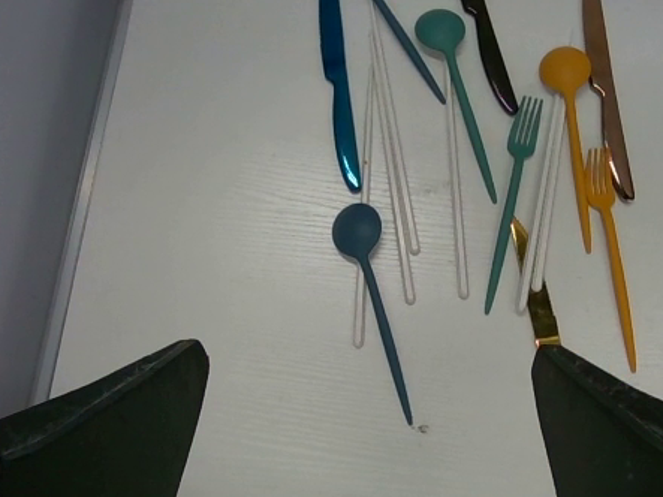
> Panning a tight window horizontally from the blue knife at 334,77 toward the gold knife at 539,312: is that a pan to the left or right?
Right
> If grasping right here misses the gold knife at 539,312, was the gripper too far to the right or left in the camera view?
Left
